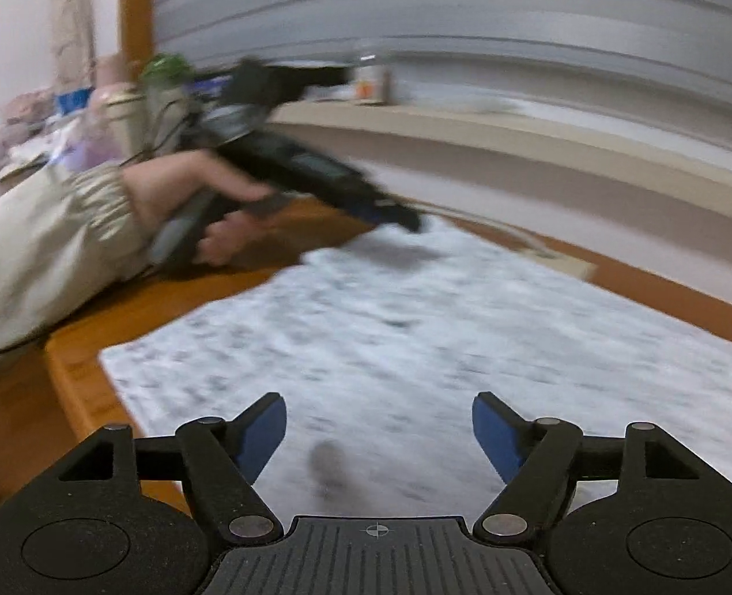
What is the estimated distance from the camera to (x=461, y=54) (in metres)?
0.48

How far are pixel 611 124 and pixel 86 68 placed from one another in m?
1.71

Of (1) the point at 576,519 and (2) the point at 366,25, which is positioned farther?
(2) the point at 366,25

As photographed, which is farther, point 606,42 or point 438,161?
point 438,161

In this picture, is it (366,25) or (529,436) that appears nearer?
(529,436)

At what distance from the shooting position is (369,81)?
0.51 m

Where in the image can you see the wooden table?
[82,328]

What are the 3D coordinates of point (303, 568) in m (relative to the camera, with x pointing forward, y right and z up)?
(0.043, -0.008, -0.033)

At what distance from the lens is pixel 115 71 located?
0.77 meters

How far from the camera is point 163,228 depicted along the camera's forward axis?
1.128 feet

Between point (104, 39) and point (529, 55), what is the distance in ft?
4.77

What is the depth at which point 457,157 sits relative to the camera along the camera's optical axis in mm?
479

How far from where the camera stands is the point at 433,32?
0.49m

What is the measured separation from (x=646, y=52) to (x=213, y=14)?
2.856ft

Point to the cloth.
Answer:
(486, 351)

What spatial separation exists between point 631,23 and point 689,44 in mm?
70

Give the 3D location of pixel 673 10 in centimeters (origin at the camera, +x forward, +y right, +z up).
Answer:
(28.5, 33.1, 31.3)

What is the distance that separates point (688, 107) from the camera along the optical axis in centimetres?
32.6

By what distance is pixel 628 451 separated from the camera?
0.220 feet
